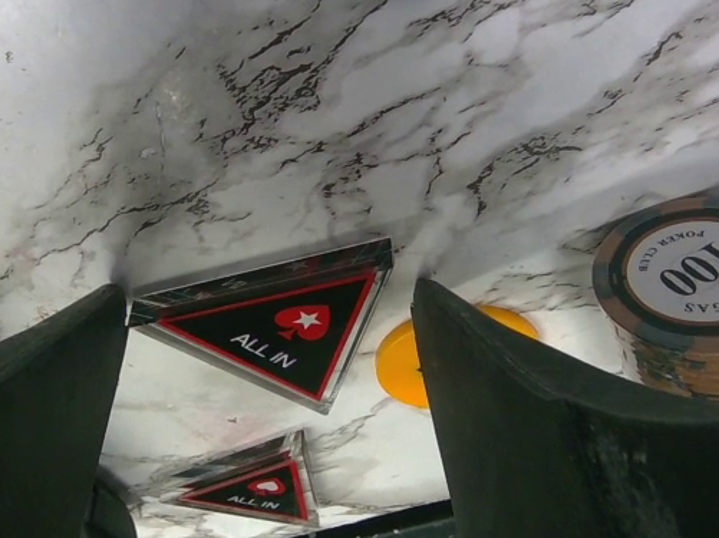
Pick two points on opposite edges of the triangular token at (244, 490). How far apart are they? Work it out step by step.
Physical size ≈ 4.2 cm
Edge pixels: (194, 490), (303, 490)
Apparent size = 303 - 194 = 109 px
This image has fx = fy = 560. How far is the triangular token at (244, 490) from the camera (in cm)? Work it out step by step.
Distance from the camera = focal length × physical size / apparent size = 560 × 4.2 / 109 = 21.6 cm
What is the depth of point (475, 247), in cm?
13.9
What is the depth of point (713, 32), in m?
0.101
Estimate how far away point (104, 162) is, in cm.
12.2
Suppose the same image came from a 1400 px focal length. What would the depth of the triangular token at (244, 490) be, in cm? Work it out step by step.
Distance from the camera = focal length × physical size / apparent size = 1400 × 4.2 / 109 = 53.9 cm
